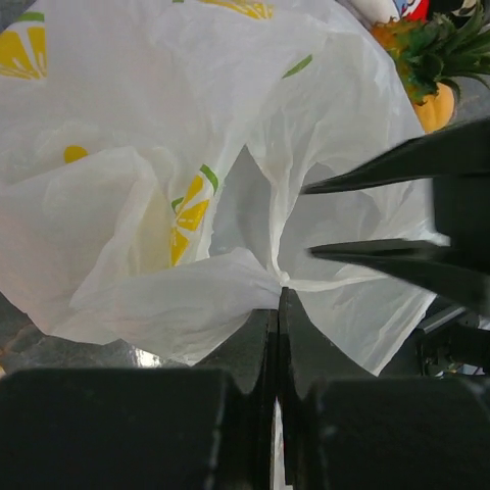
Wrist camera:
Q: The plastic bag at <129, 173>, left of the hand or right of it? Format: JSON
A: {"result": "left"}
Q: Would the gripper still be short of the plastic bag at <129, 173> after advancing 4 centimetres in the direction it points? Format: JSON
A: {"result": true}
